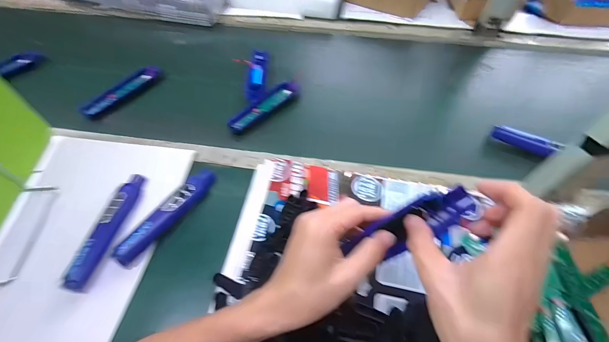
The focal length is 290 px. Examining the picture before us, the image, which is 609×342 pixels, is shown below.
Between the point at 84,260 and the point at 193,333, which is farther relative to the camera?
the point at 84,260

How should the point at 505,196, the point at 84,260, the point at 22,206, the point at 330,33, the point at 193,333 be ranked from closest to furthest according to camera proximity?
the point at 505,196 < the point at 193,333 < the point at 84,260 < the point at 22,206 < the point at 330,33

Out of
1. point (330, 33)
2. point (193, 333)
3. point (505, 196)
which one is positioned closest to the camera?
point (505, 196)

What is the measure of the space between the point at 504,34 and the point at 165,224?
0.854 metres

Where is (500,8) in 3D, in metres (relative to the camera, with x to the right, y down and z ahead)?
(0.436, -0.361, 0.647)

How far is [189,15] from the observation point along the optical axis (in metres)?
0.741

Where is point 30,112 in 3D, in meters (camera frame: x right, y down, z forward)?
(-0.415, -0.089, 0.441)

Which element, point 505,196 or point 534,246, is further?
point 505,196

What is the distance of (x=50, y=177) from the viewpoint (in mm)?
475

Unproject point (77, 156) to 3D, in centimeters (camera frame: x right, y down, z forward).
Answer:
(-39.7, -2.5, 50.8)

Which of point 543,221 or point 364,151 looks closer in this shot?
point 543,221

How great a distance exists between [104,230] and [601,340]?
24.02 inches

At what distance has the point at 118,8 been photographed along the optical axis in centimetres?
74.1

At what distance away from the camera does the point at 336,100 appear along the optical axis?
2.984ft

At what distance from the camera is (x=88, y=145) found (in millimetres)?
521

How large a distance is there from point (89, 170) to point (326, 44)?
0.615 meters

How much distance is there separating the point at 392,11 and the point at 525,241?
722 mm

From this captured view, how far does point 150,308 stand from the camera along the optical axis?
37.5cm

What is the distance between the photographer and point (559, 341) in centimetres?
30.6

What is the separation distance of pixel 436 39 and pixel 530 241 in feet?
2.291

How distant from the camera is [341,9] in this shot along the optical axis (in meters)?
0.757

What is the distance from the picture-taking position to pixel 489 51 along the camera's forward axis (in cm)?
72.5

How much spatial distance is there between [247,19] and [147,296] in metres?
0.673
